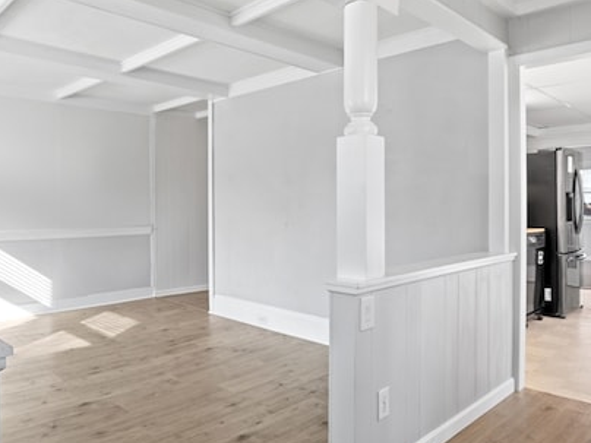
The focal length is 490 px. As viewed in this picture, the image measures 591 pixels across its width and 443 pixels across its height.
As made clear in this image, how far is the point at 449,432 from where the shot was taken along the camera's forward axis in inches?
109

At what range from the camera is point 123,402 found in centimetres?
304

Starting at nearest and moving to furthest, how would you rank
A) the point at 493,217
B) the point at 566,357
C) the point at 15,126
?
the point at 493,217 → the point at 566,357 → the point at 15,126

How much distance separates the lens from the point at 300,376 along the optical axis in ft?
12.0

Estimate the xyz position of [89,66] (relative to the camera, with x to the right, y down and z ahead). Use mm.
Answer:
(-1796, -1355, 4106)

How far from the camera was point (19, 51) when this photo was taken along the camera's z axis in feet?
11.8

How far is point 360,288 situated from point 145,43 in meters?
2.84

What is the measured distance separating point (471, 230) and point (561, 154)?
3.36 metres

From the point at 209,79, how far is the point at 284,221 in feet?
5.58

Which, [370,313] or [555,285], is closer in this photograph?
[370,313]

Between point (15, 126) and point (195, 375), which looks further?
point (15, 126)

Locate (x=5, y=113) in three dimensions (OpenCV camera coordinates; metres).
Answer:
(-3.20, -1.19, 5.08)

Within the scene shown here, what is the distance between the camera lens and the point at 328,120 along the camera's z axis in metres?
4.48

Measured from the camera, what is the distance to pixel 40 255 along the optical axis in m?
5.38

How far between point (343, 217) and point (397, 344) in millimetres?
651

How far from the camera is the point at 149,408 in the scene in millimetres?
2980

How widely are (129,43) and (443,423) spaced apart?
345 centimetres

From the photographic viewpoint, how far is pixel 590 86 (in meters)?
5.72

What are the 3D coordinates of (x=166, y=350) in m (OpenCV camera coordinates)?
(-1.12, 1.11, 4.16)

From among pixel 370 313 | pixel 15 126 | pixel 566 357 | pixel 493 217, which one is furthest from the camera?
pixel 15 126

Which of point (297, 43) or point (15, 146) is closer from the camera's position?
point (297, 43)

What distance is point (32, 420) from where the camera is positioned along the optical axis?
8.98 feet

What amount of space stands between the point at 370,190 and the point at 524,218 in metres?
1.70
